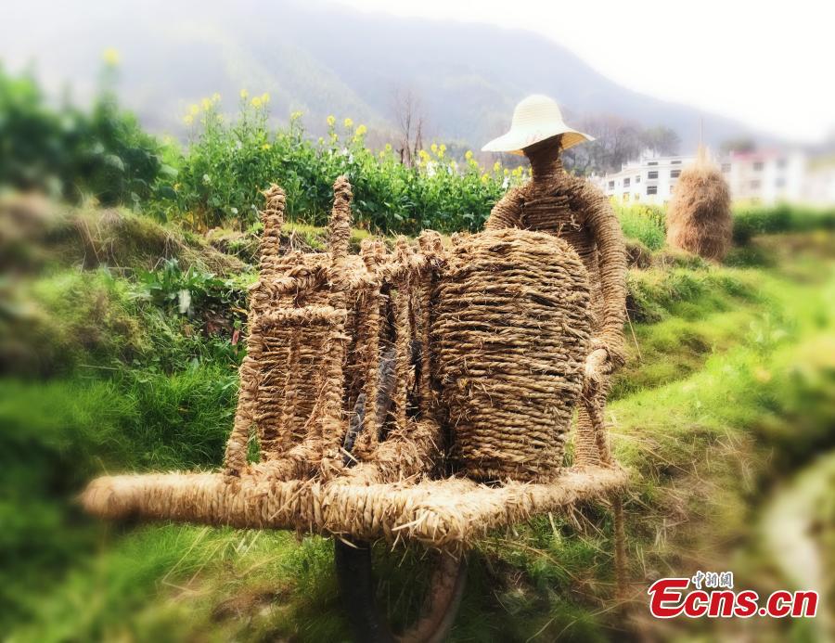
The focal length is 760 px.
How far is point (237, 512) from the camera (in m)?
1.600
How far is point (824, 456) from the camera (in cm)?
102.4
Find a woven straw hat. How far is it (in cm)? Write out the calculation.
Pixel: (535, 127)
Opposite edges: (481, 147), (593, 136)
Span in pixels = √((593 - 481)² + (147 - 136)²) = 113 px
Real span ≈ 40.4 cm
Distance from the camera = focal length × real span / span in pixels = 760 × 40.4 / 113 = 271.7 cm
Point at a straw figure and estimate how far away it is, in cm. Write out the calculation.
Pixel: (581, 234)
Opposite edges: (533, 97), (609, 459)
Span in pixels = √((609 - 533)² + (459 - 97)²) = 370 px
Real span ≈ 135.5 cm
Distance from the camera = focal length × real span / span in pixels = 760 × 135.5 / 370 = 278.3 cm
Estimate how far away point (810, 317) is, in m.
1.038
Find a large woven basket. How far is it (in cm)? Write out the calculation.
Pixel: (510, 350)
Opposite edges: (507, 478), (514, 229)
Span in pixels = √((514 - 507)² + (478 - 229)²) = 249 px
Real span ≈ 61.8 cm
Distance from the camera = focal length × real span / span in pixels = 760 × 61.8 / 249 = 188.6 cm
